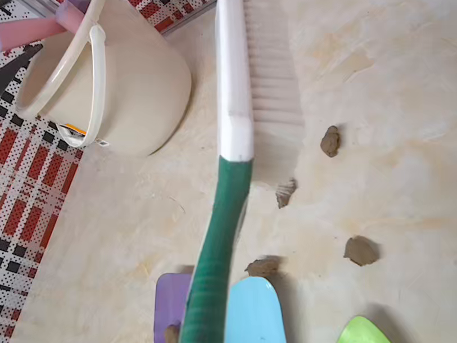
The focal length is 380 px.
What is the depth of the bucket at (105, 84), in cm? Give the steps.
True size ≈ 18.0 cm
Opposite edges: (72, 145), (146, 21)
Apparent size = √((146 - 72)² + (145 - 21)²) = 144 px
Depth = focal length × true size / apparent size = 380 × 18.0 / 144 = 47.5 cm
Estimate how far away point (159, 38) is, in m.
0.515
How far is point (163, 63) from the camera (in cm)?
50.8
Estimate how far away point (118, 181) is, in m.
0.630
